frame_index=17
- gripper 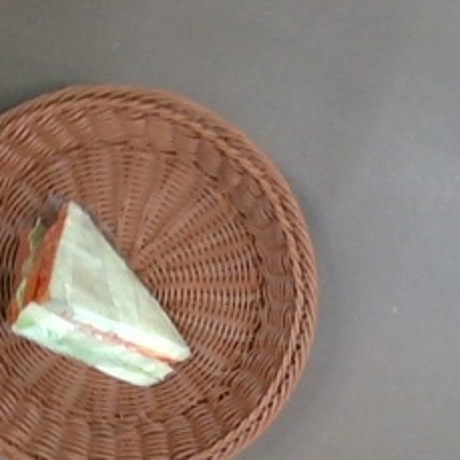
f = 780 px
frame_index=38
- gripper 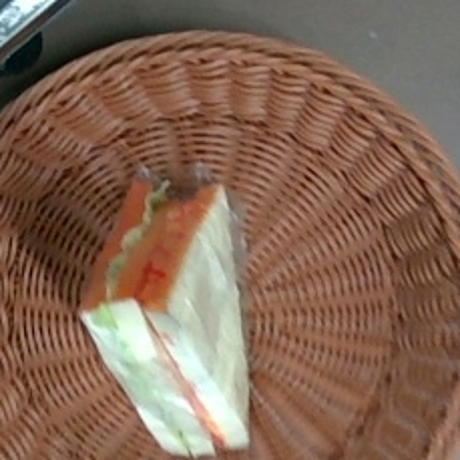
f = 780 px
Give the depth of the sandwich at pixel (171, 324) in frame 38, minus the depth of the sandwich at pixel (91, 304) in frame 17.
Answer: -0.181m
